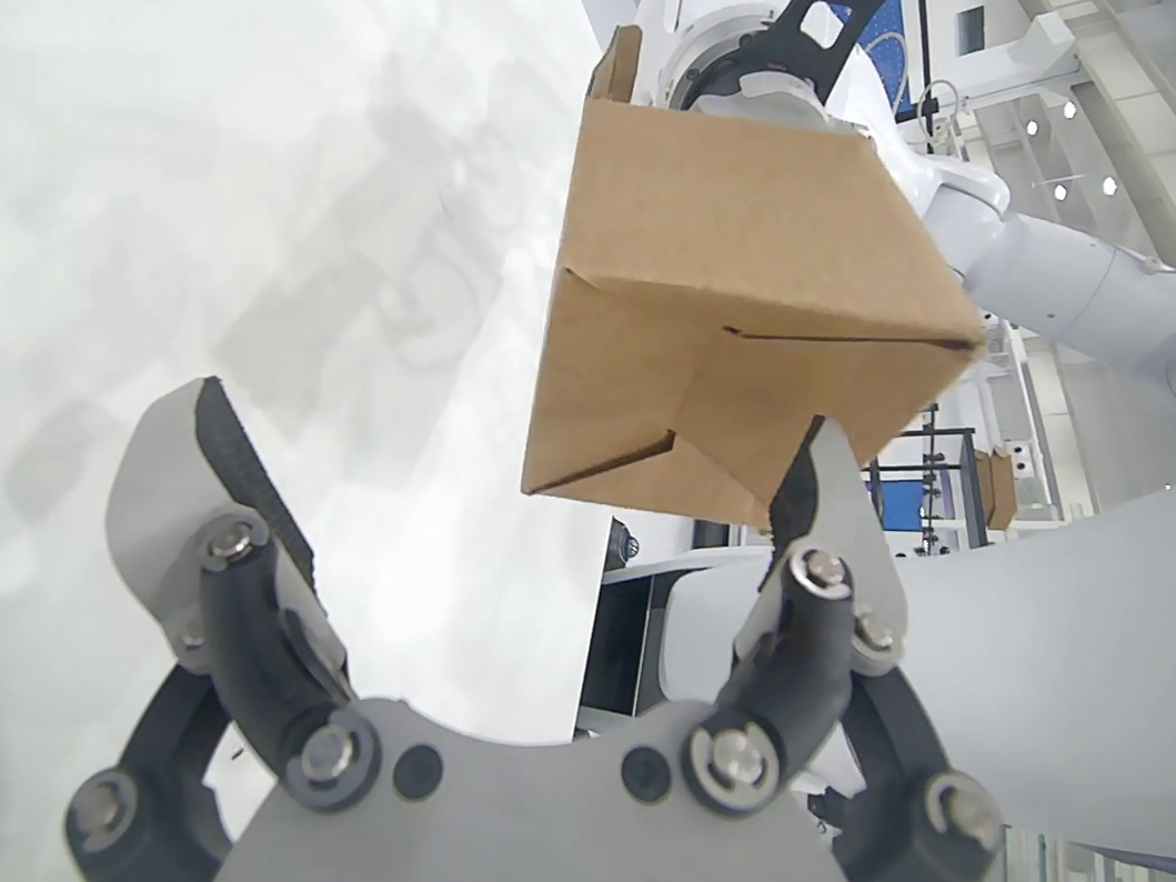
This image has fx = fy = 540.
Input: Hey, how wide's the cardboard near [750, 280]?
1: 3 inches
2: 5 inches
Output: 1
